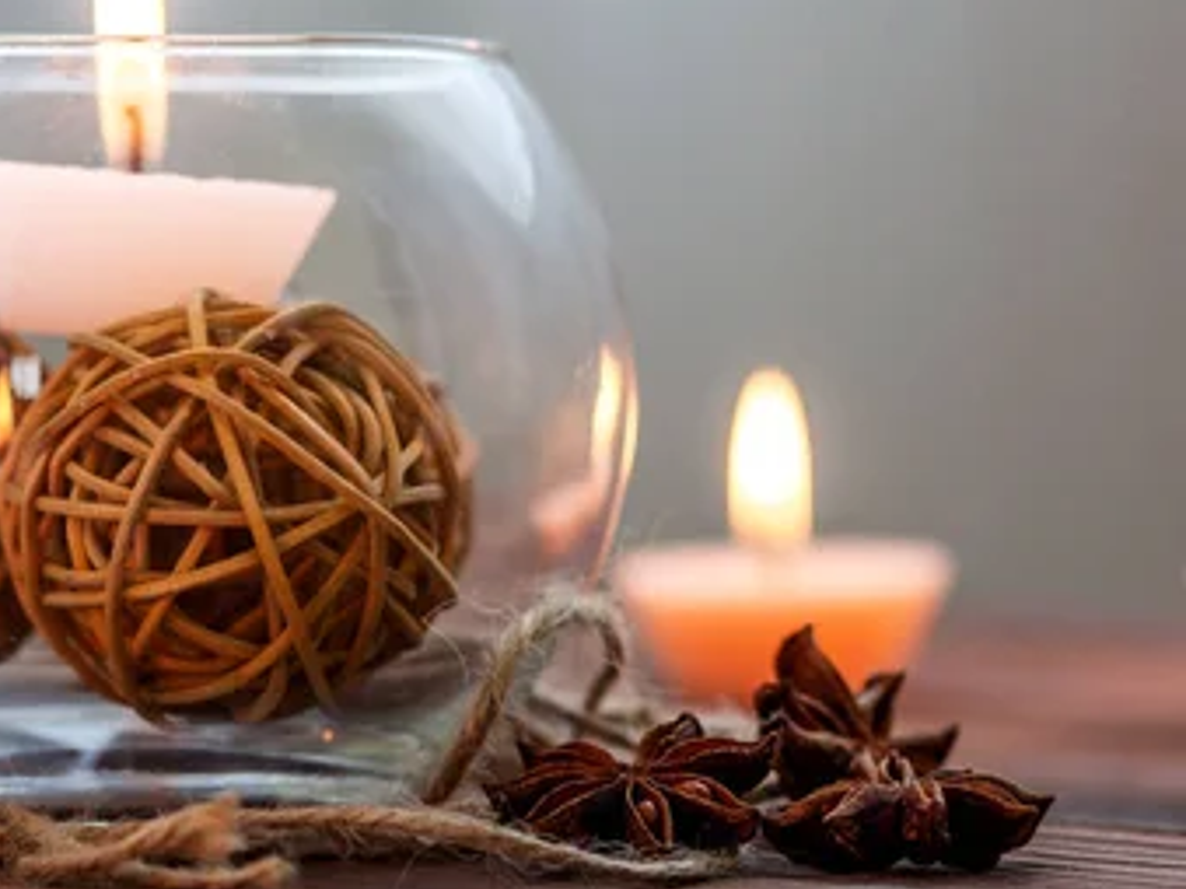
Operator: More than 12 cm wide: is that true of the large rattan ball at 232,509? True or false?
Robot: False.
Operator: In three-dimensional space, how far apart are the jute string at 208,827 and the round glass vase at 131,407? Use cm. Just the number.
Robot: 4.6
Operator: The round glass vase at 131,407 — depth? Use cm. Just the number.
Robot: 48.1
